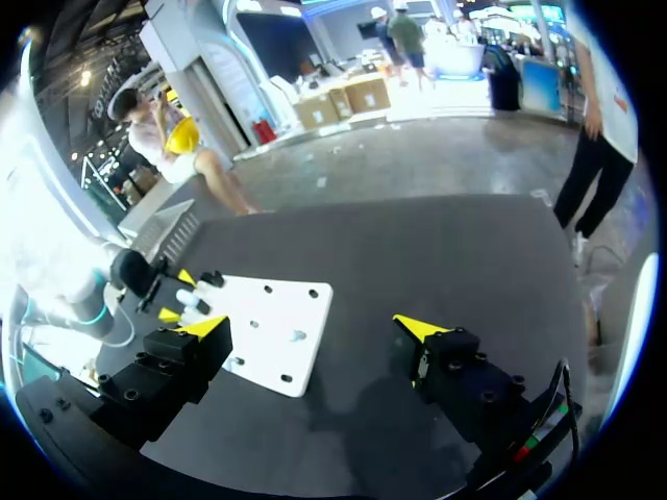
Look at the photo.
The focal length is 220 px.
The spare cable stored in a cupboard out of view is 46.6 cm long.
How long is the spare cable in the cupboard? 46.6 cm
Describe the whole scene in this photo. A gripper with yellow-tipped black fingers is held over a dark table, where a white plate with holes lies. Behind the table is a bright indoor hall that looks like an exhibition, with cardboard boxes, display stands and several people. One person sits at the left near a yellow hard hat.
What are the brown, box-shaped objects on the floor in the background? Cardboard boxes
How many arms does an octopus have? An octopus has eight arms.
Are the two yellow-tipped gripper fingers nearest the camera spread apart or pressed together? They are spread apart.
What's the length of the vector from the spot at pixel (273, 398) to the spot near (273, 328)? 10.0 cm
